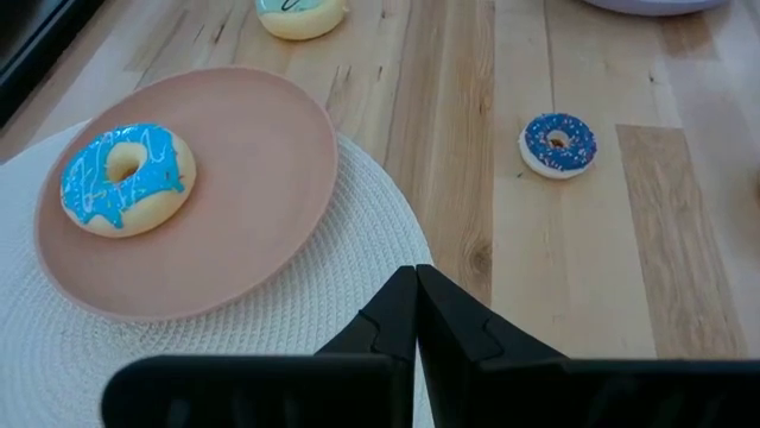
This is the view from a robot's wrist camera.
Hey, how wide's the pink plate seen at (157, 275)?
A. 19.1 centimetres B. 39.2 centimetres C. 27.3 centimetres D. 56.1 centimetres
A. 19.1 centimetres
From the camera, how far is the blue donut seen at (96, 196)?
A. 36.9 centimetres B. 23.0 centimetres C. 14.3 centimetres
B. 23.0 centimetres
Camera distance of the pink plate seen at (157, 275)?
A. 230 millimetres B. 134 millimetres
A. 230 millimetres
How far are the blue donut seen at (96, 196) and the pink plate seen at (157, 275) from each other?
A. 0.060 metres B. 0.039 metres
A. 0.060 metres
